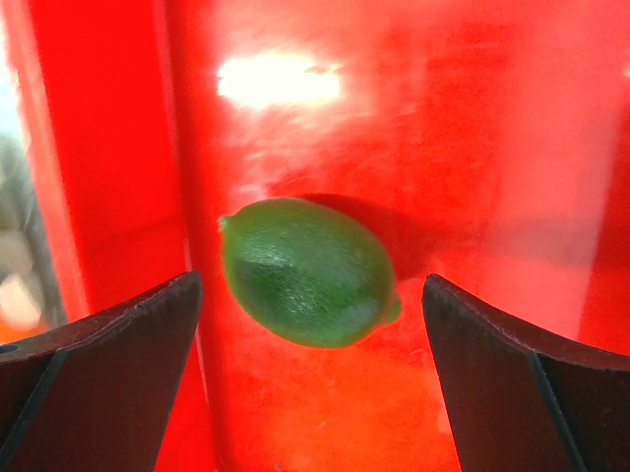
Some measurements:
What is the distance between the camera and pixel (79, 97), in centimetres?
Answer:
The camera is 16.1 cm from pixel (79, 97).
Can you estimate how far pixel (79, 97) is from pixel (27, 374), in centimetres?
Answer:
Approximately 13.6 cm.
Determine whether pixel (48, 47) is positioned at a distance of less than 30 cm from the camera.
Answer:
Yes.
